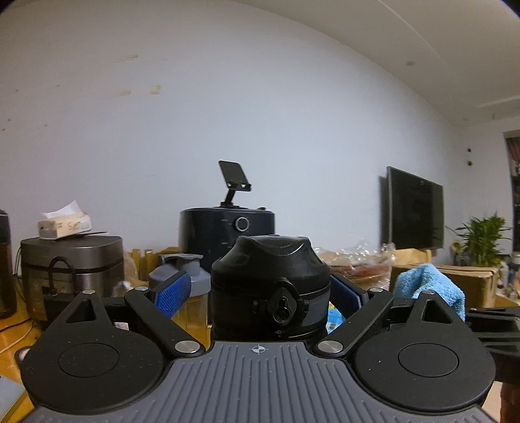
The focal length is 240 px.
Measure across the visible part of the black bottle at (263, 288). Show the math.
Physical span ≈ 5.7 cm
Endpoints: (211, 289), (330, 287)
Apparent span = √((330 - 211)² + (289 - 287)²) = 119 px
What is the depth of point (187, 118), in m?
0.945
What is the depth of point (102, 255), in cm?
41.0
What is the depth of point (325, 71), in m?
1.270
